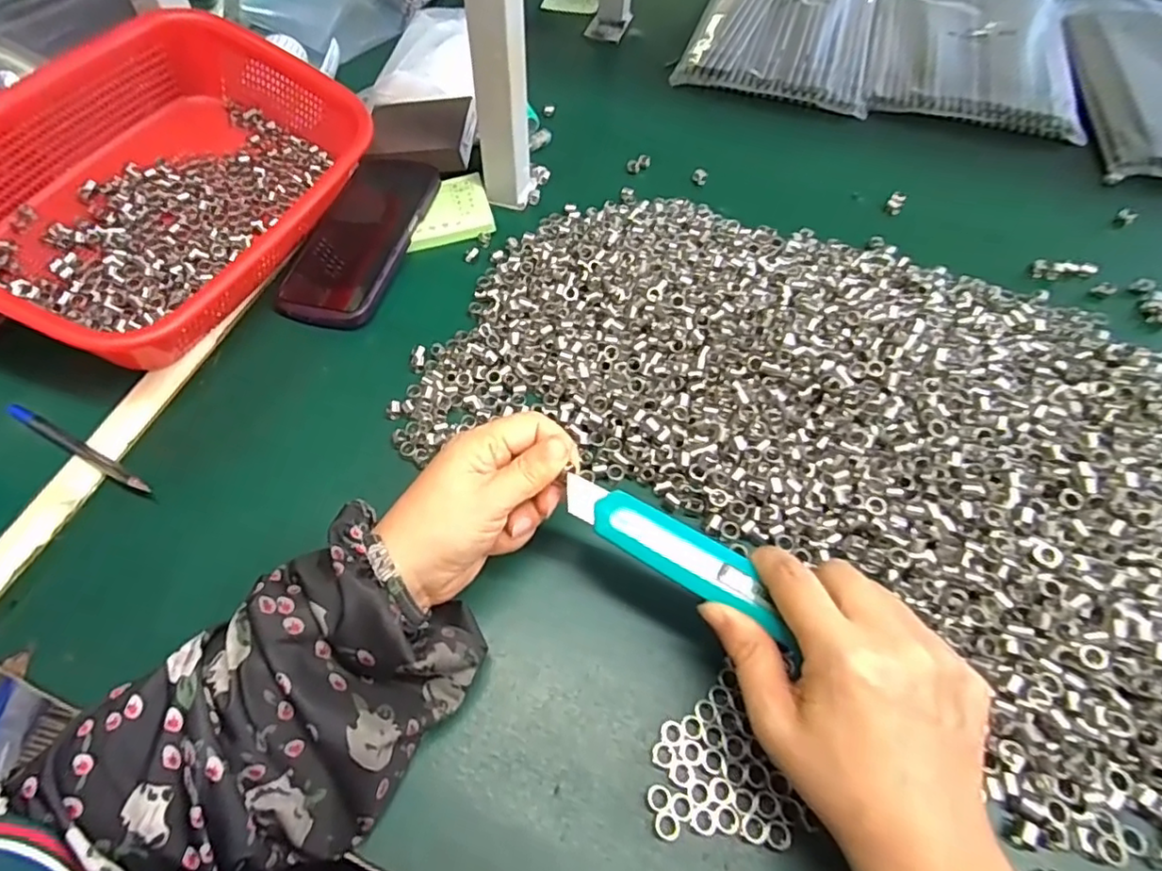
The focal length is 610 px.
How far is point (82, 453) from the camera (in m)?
0.38
